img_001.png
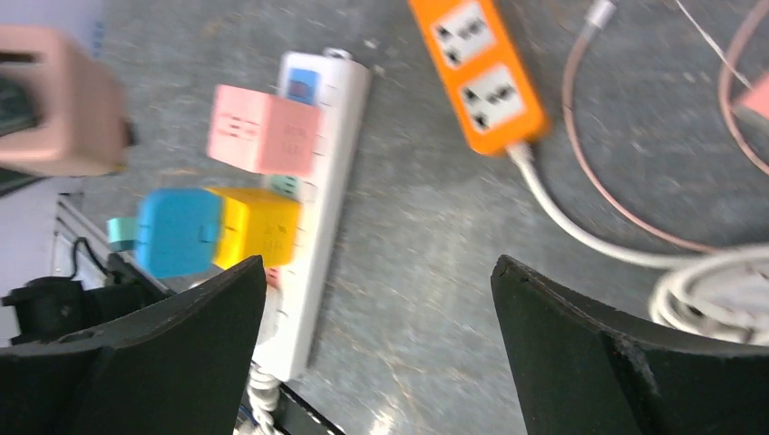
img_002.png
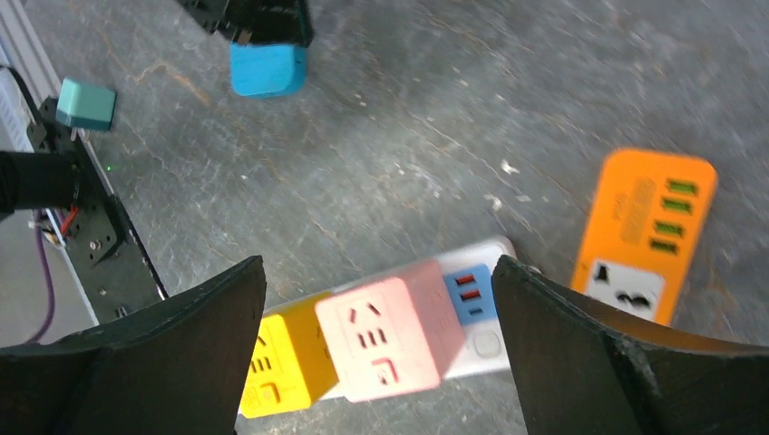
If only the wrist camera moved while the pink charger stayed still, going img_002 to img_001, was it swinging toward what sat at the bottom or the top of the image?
the bottom
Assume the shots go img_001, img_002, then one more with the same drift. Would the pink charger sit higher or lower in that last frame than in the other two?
lower
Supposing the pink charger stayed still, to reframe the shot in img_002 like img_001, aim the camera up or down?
down
